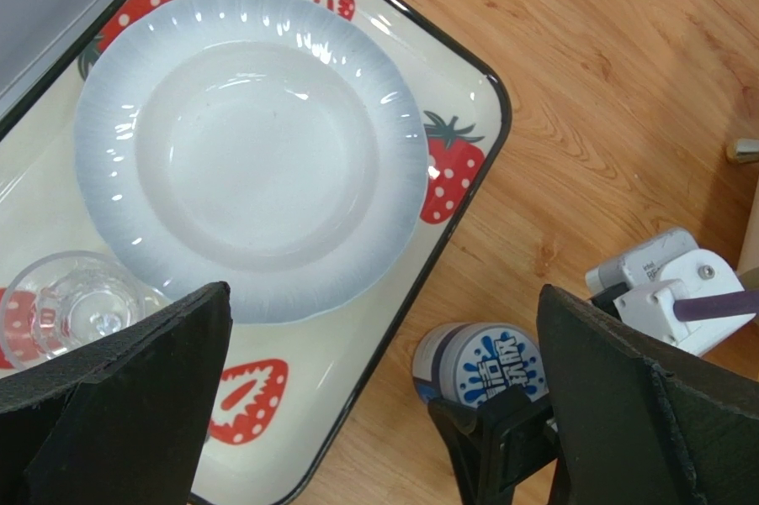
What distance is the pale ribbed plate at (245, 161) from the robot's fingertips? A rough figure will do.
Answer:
23 cm away.
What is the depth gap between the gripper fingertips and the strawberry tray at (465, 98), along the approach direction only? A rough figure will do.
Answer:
26 cm forward.
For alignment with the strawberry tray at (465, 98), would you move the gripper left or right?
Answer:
Confirmed: right.
